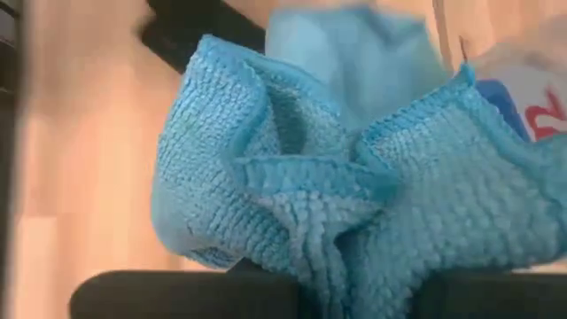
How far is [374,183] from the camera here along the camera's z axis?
68mm

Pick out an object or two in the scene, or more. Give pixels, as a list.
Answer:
- cloth [354,234]

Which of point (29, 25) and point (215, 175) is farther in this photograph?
point (29, 25)

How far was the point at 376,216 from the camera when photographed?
66 mm

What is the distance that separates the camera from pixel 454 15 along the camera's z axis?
0.24m

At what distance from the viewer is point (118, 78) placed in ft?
0.81

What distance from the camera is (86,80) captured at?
24.9cm

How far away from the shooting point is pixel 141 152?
0.24 metres

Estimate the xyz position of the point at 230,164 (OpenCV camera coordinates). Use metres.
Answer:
(-0.013, 0.001, 0.072)

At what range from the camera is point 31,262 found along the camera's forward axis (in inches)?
9.01

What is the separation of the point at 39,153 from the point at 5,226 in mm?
64

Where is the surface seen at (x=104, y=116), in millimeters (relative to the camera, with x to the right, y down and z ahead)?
(-154, -38, 243)

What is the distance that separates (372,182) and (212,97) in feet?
0.17

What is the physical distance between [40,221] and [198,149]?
0.24 metres

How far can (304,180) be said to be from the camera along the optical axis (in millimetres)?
66

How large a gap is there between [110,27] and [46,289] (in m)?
0.23

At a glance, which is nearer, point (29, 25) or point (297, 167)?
point (297, 167)
